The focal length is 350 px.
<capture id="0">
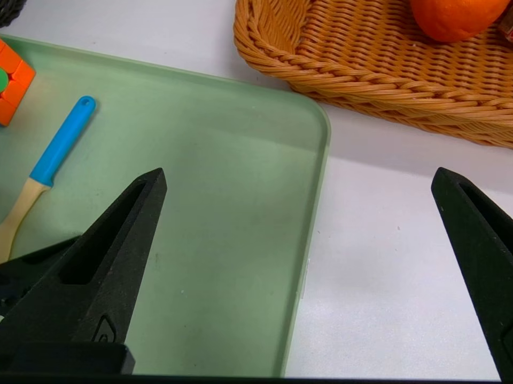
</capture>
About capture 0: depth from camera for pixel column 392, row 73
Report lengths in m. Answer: I'd estimate 0.289 m.
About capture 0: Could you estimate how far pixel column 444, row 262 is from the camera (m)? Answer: Maybe 0.257 m.
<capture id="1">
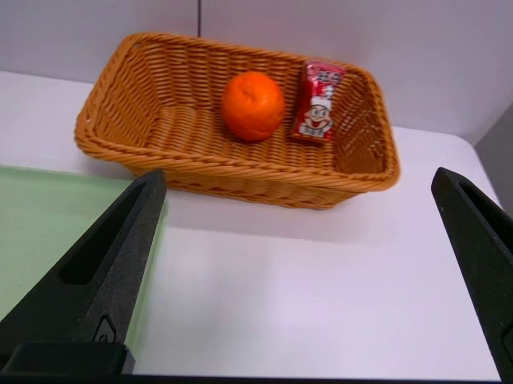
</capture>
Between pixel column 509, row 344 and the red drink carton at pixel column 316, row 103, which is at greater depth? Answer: The red drink carton at pixel column 316, row 103, by depth.
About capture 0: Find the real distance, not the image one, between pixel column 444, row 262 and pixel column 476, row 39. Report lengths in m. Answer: The distance is about 0.197 m.
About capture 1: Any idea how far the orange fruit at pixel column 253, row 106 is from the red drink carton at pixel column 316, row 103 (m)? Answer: Around 0.072 m.
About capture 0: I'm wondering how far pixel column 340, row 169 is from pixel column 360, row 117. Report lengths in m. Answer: The distance is about 0.052 m.
